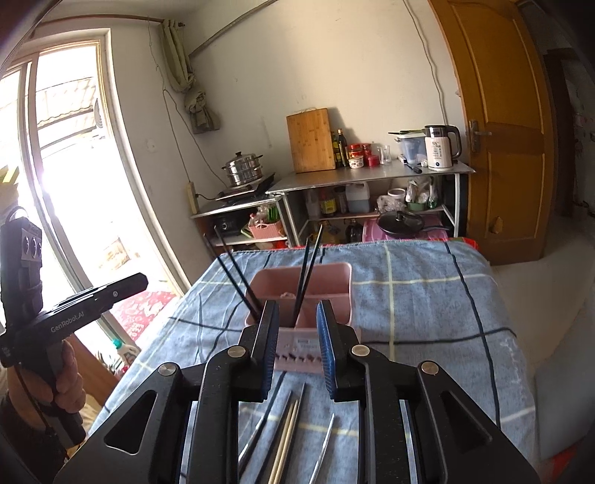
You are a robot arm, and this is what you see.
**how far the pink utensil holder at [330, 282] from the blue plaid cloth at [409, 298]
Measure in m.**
0.18

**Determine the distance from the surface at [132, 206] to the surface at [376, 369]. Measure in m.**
1.67

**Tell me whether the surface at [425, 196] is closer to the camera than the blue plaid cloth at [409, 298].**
No

